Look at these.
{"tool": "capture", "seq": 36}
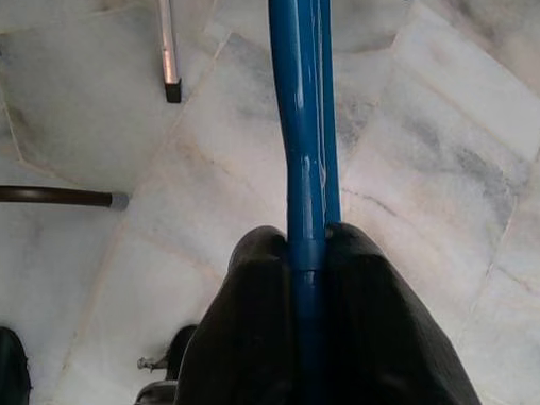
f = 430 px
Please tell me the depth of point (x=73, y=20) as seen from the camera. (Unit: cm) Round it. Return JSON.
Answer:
{"value_cm": 70}
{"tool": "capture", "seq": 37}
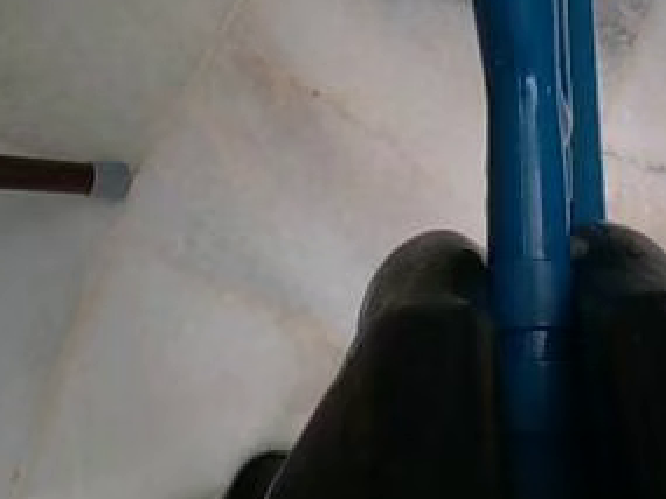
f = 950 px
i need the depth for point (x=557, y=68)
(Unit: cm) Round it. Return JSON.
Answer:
{"value_cm": 9}
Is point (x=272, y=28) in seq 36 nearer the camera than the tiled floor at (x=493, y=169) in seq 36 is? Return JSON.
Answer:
{"value": true}
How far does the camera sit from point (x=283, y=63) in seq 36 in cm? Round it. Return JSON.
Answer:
{"value_cm": 9}
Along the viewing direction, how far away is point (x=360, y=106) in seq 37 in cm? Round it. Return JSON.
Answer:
{"value_cm": 68}
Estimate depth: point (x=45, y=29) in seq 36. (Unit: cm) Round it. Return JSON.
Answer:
{"value_cm": 69}
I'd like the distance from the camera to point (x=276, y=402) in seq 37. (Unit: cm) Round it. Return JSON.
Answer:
{"value_cm": 66}
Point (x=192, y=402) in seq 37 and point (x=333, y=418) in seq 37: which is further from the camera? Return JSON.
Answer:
{"value": "point (x=192, y=402) in seq 37"}
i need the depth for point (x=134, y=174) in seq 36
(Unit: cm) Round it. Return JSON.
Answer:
{"value_cm": 66}
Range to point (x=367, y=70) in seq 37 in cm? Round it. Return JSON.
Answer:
{"value_cm": 69}
